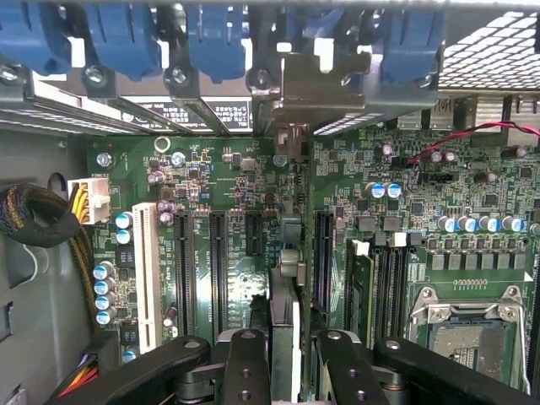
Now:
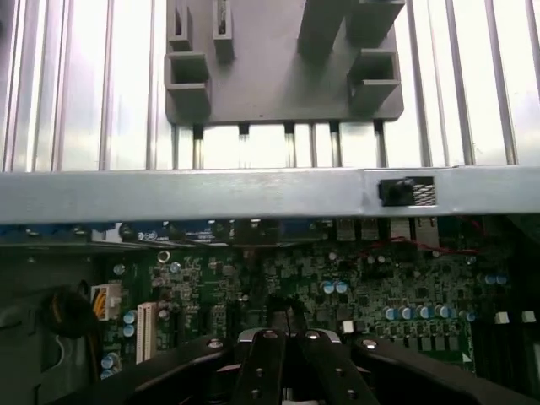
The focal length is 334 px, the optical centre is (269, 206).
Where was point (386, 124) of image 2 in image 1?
out of view
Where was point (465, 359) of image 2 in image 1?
[526, 279]
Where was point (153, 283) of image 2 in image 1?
[150, 178]
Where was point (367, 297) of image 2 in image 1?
[422, 204]
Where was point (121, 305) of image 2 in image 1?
[110, 205]
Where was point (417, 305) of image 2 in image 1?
[481, 216]
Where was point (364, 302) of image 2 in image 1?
[418, 210]
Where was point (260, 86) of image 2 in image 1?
out of view
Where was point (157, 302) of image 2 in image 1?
[157, 203]
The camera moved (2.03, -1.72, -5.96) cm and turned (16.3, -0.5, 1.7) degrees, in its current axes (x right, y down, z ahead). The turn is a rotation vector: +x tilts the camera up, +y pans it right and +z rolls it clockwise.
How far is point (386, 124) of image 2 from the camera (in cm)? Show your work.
Same point in image 1: out of view, so can't triangulate
Depth: about 29.3 cm
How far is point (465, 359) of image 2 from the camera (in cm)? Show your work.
Same point in image 1: (526, 279)
Lens distortion: small
Corrected for the turn = (526, 279) rotated by (-16.3, 0.5, -1.7) degrees = (563, 380)
Disparity in x = 563 - 465 = 98 px
Pixels from centre = 563 - 269 = 294 px
Depth = (focal length * move right - pixels from centre * move ahead) / disparity = (334 * 2.03 - 294 * (-5.96)) / 98 = (678.02 - (-1752.24)) / 98 = 2430.26 / 98 = 24.8 cm
